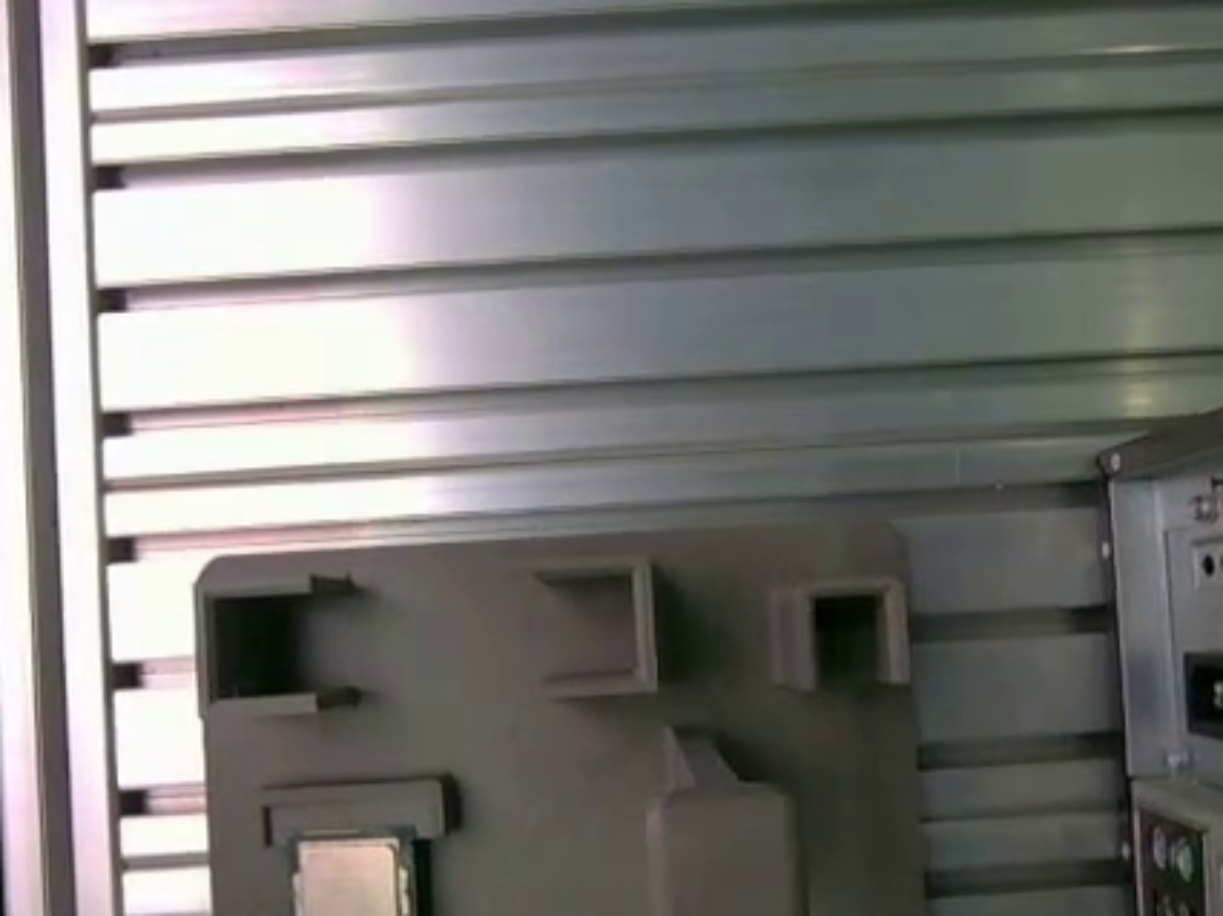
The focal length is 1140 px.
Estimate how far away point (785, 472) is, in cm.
35.9
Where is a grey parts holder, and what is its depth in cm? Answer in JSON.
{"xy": [469, 851], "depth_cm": 34.8}
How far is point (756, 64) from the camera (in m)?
0.363
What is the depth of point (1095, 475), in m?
0.359
